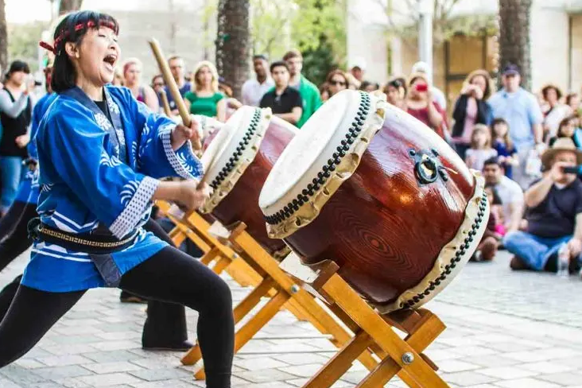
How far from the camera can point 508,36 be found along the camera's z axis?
14864mm

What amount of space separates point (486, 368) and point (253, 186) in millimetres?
1525

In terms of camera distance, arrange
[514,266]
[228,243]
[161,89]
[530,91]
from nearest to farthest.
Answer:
[228,243] < [514,266] < [161,89] < [530,91]

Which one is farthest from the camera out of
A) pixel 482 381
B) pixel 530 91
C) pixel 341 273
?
pixel 530 91

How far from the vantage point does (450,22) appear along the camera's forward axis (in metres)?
35.7

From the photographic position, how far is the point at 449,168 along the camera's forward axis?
3.52 meters

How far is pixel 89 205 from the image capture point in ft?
12.2

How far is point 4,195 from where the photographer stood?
11.4m

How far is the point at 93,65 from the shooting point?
393 cm

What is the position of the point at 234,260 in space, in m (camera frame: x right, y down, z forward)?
(-0.36, 0.43, 6.71)

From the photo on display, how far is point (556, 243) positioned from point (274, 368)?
4782 mm

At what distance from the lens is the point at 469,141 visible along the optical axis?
12.0 meters

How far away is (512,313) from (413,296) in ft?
12.1

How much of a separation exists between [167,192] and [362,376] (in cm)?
182

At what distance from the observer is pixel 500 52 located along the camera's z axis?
14922mm

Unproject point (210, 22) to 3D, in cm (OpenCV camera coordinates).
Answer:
(-340, -721, 4401)

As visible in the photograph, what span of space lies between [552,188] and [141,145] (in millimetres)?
6181

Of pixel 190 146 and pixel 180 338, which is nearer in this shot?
pixel 190 146

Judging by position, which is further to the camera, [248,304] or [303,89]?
[303,89]

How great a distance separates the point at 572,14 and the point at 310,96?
24.6 meters

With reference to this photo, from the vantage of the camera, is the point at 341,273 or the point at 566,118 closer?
the point at 341,273

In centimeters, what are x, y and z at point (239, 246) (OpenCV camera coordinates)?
(-24, 25, 492)

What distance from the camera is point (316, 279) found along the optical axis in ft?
11.4
